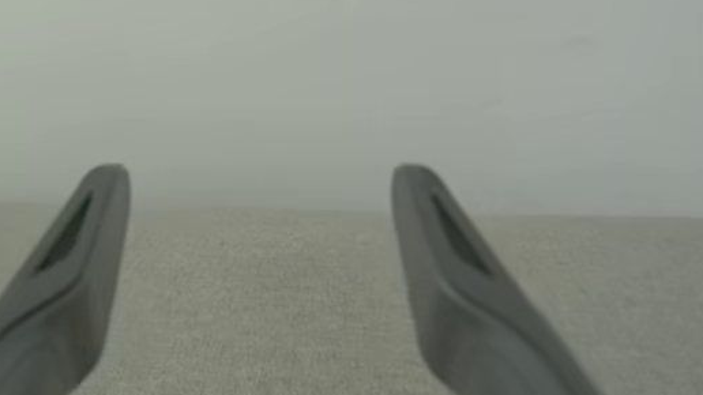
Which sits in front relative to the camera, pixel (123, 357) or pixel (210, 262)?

That's pixel (123, 357).

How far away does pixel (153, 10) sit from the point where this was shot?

It's about 24 inches away.

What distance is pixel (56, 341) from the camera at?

3 inches or so.

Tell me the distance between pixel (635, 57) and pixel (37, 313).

About 25 inches apart.

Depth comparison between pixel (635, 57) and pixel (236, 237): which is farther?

Farther: pixel (635, 57)

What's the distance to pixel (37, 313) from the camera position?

Approximately 3 inches.

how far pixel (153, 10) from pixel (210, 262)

I get 12 inches.

